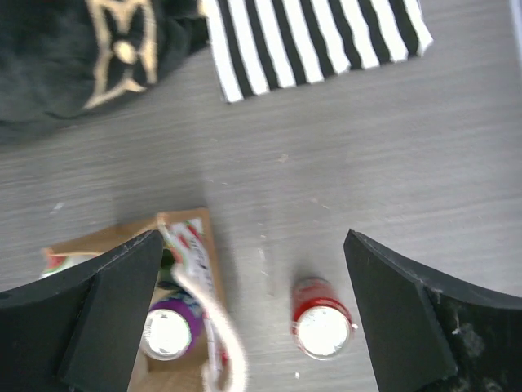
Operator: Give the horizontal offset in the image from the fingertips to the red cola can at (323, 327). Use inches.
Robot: 2.7 inches to the right
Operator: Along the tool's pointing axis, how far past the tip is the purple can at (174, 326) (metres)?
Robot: 0.031 metres
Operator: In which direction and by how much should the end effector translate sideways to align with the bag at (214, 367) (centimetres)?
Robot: 3.7 centimetres to the left
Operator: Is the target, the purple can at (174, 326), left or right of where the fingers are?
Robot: left
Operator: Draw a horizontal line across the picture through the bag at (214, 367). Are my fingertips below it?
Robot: no
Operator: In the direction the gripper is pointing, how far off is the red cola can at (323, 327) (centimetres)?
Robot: 2.6 centimetres
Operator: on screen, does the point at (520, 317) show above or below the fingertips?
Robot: below
